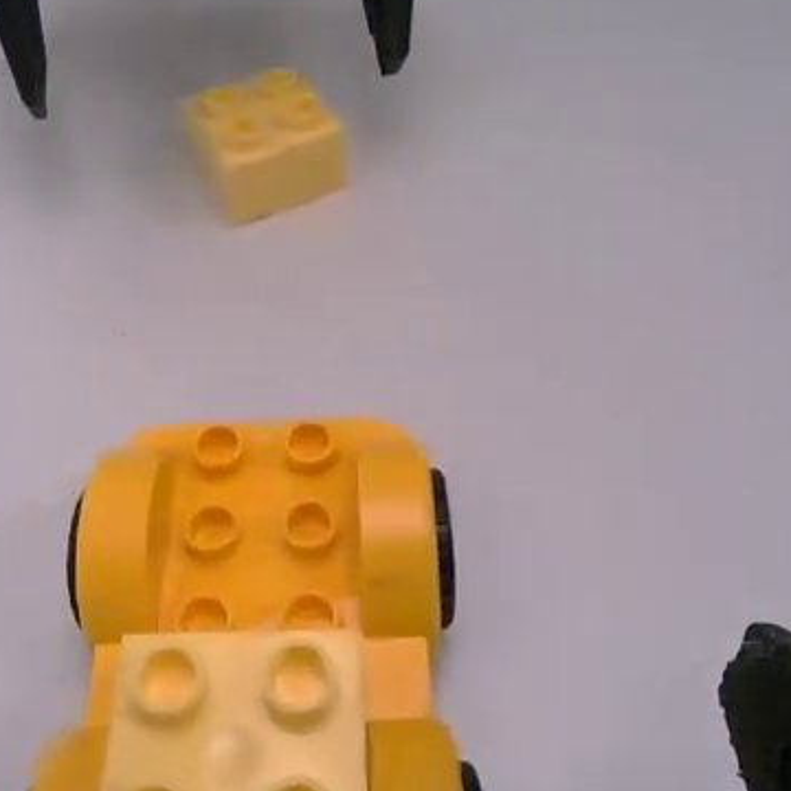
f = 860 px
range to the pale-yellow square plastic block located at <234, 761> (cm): 10.1
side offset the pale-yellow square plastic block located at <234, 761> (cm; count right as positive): -0.9
